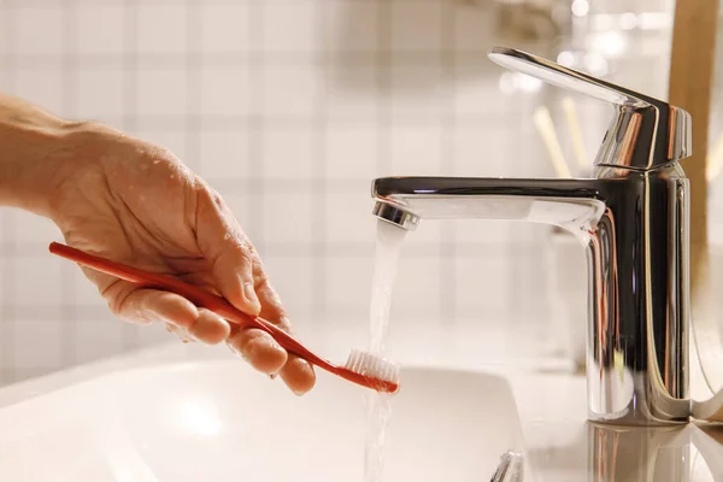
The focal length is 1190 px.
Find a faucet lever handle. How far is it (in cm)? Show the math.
Pixel: (630, 122)
Endpoints: (495, 47), (688, 156)
Apparent size = sqrt((688 - 495)^2 + (156 - 47)^2) = 222 px
Real size ≈ 10.4 cm
Distance from the camera = focal length * real size / apparent size = 1190 * 10.4 / 222 = 55.7 cm
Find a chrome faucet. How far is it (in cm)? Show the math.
Pixel: (607, 235)
Endpoints: (495, 51), (691, 412)
Apparent size = sqrt((691 - 495)^2 + (412 - 51)^2) = 411 px
Real size ≈ 19.8 cm
Distance from the camera = focal length * real size / apparent size = 1190 * 19.8 / 411 = 57.3 cm
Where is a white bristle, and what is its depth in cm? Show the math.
Pixel: (372, 366)
Endpoints: (348, 358), (398, 375)
Apparent size = sqrt((398 - 348)^2 + (375 - 358)^2) = 53 px
Real size ≈ 2.5 cm
Distance from the camera = focal length * real size / apparent size = 1190 * 2.5 / 53 = 56.1 cm
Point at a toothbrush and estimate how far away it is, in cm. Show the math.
Pixel: (213, 303)
Endpoints: (52, 242), (397, 384)
Apparent size = sqrt((397 - 52)^2 + (384 - 242)^2) = 373 px
Real size ≈ 17.8 cm
Distance from the camera = focal length * real size / apparent size = 1190 * 17.8 / 373 = 56.8 cm
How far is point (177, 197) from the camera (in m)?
0.646
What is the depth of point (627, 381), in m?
0.578
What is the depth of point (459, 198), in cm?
56.1
